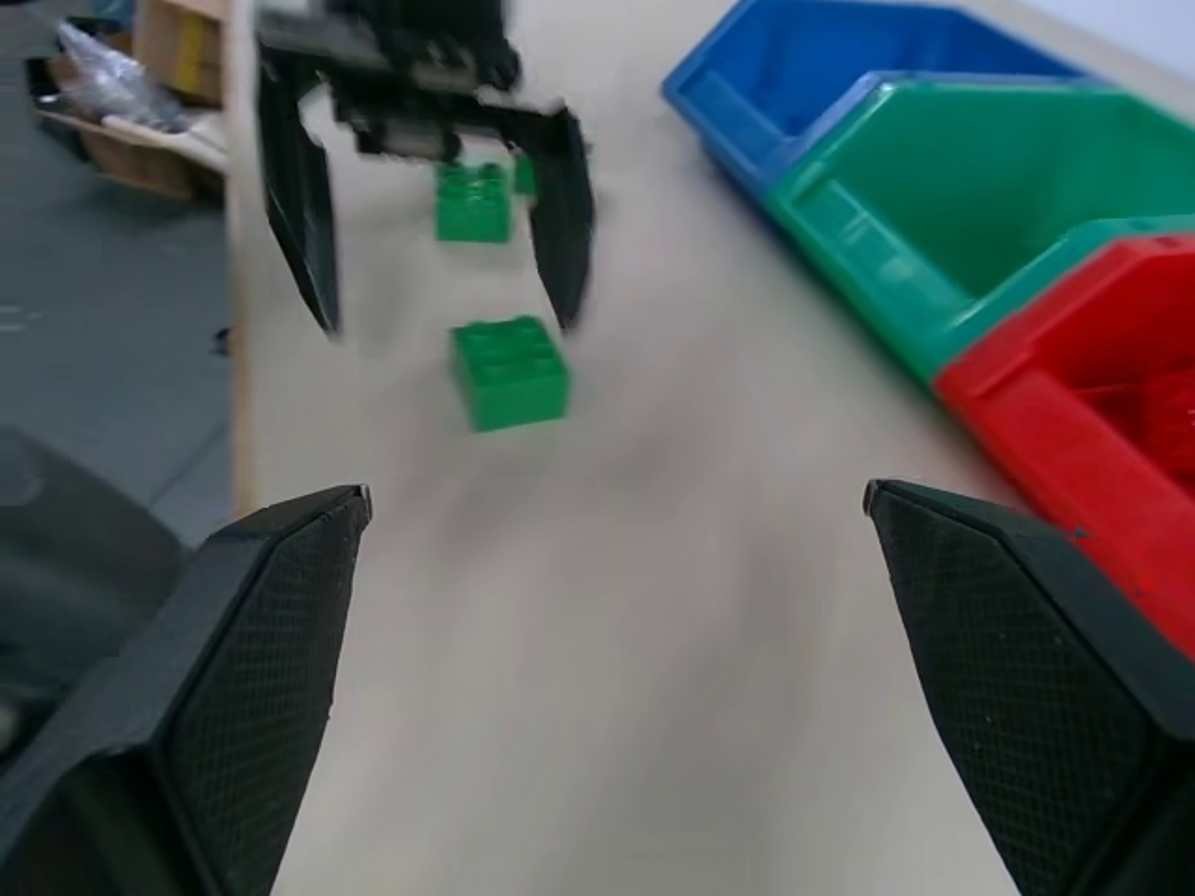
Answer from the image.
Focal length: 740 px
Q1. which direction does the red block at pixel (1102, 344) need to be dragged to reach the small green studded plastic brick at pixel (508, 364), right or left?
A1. left

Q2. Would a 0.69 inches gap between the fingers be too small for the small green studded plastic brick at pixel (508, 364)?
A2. Yes

